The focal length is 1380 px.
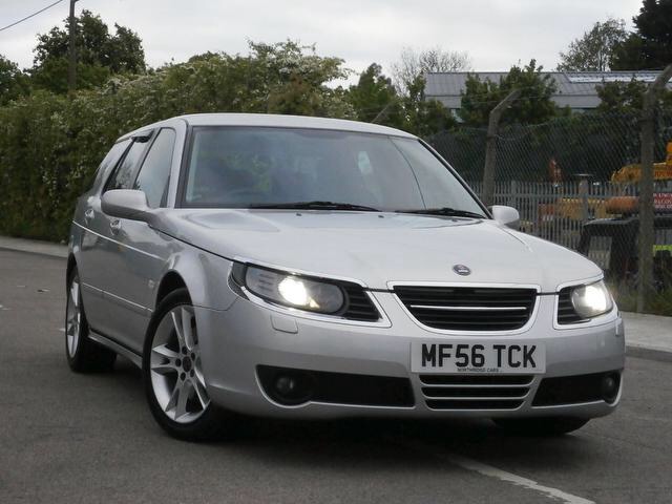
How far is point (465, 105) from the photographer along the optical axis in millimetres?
55812

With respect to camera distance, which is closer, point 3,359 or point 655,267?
point 3,359

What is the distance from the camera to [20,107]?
2988 cm

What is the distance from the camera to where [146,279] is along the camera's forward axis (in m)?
6.67

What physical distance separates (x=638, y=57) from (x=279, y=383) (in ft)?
254

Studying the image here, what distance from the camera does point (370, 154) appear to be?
287 inches

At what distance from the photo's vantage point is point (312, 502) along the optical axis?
4938mm

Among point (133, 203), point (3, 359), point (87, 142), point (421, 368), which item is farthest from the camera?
point (87, 142)

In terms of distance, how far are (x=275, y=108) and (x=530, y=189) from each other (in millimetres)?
7715

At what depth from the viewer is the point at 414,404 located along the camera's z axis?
5449 millimetres

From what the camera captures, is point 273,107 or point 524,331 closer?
point 524,331

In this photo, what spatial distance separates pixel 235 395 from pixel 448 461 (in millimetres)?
953

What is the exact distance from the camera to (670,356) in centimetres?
1032

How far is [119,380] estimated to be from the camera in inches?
318

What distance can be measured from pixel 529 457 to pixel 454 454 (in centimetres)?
33

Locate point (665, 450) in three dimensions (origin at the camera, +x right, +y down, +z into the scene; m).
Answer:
(1.52, 0.92, 6.38)

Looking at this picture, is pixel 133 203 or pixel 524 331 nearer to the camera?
pixel 524 331

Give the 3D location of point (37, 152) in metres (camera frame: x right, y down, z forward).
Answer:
(-6.20, -2.06, 28.56)

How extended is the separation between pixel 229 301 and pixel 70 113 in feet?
73.5

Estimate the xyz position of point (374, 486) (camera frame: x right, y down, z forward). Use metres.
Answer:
(0.15, 0.89, 5.23)

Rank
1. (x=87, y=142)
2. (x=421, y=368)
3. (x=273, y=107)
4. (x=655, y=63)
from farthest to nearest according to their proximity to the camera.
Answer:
(x=655, y=63) > (x=87, y=142) > (x=273, y=107) > (x=421, y=368)

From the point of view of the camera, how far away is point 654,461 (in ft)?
19.9

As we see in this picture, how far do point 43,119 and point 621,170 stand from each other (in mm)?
16882
